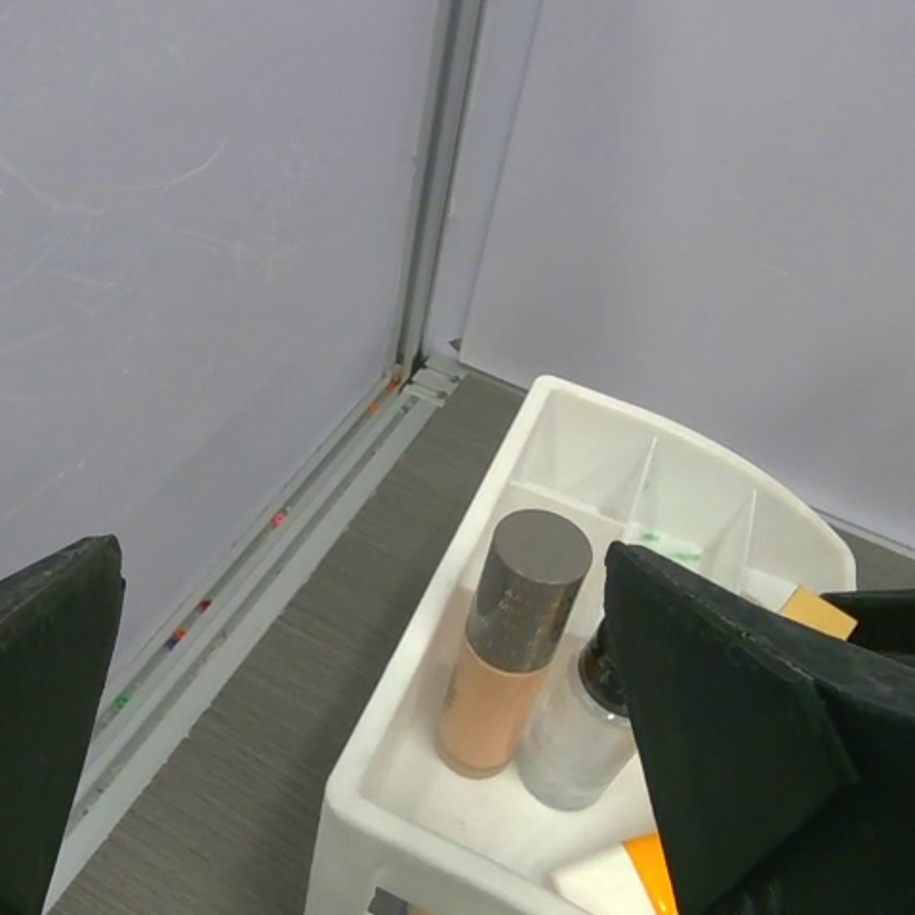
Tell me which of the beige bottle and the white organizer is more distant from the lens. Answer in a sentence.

Depth comparison of the beige bottle and the white organizer: the farther is the white organizer.

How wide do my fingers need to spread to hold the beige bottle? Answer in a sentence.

Side to side, the width of the beige bottle is about 2.8 cm.

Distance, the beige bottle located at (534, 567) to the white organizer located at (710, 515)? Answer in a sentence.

The distance of the beige bottle located at (534, 567) from the white organizer located at (710, 515) is about 19.1 cm.

